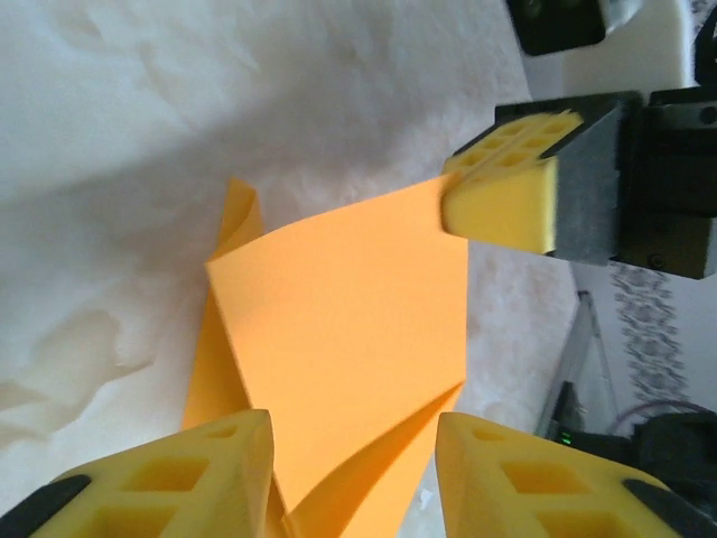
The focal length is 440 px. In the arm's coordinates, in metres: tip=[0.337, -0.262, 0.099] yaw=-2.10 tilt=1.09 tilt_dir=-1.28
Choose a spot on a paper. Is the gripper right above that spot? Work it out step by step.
Paper: at (342, 305)
Spot straight below the gripper: (149, 414)
Error right in the picture ≈ 0.034 m
Error up in the picture ≈ 0.035 m
Picture right, in the arm's axes = (cos(yaw), sin(yaw)) = (cos(-2.10), sin(-2.10)) = (-0.505, -0.863)
Picture up, in the arm's axes = (-sin(yaw), cos(yaw)) = (0.863, -0.505)
Move = error right * picture right + error up * picture up = 0.034 * (-0.505, -0.863) + 0.035 * (0.863, -0.505) = (0.013, -0.047) m
Target = tip + move = (0.337, -0.262) + (0.013, -0.047) = (0.350, -0.309) m
Length of the move = sqrt(0.013^2 + (-0.047)^2) = 0.049 m
Lined up (within 0.02 m)? 0.049 >= 0.02, so no
